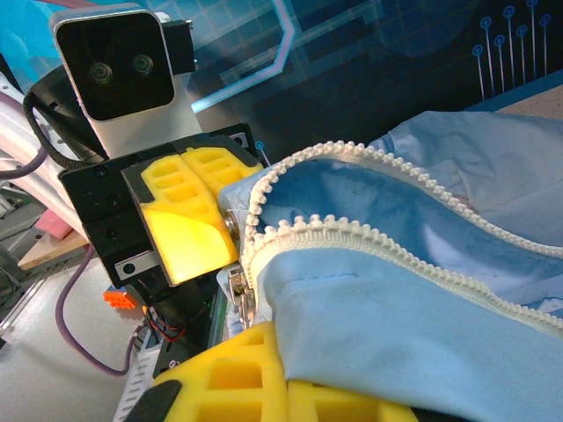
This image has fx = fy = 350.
Let me know the depth of point <543, 98>.
1. 1158 mm
2. 552 mm

2. 552 mm

What is the direct line distance between point <245, 64> and point <444, 167>?
1. 821 mm
2. 378 mm
3. 174 mm

2. 378 mm

Estimate the camera's range to point <444, 167>.
1. 681 mm
2. 344 mm
3. 484 mm

3. 484 mm

Where along the depth axis is point <410, 110>, counting from the camera?
1. 1475 mm
2. 983 mm
3. 655 mm
4. 436 mm

3. 655 mm

Give the depth of point <76, 397> relative to the camera.
1. 191 mm
2. 763 mm
3. 480 mm
4. 303 mm

3. 480 mm

Distance of point <245, 64> from the lens?
1. 311 mm
2. 611 mm

2. 611 mm

How far is point <222, 254> from where the picture was taken?
1. 114 mm
2. 71 mm

1. 114 mm

For this image, determine the depth of point <222, 295>.
1. 515 mm
2. 244 mm
3. 115 mm
4. 55 mm

1. 515 mm

